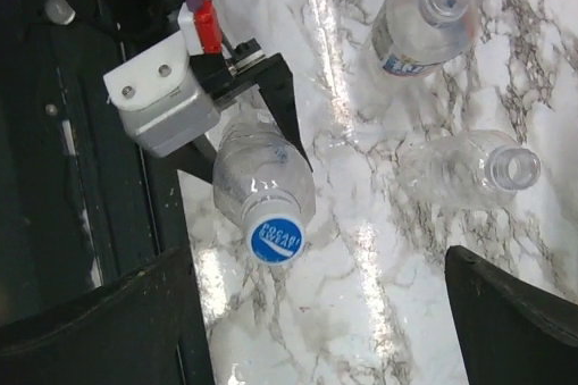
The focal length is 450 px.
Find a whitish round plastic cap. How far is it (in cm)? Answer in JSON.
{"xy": [271, 226], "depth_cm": 21.0}
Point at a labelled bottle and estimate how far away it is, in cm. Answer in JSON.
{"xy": [426, 22], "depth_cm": 31.3}
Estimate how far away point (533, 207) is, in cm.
50.5
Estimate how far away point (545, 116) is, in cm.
50.1
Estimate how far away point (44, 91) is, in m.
0.453
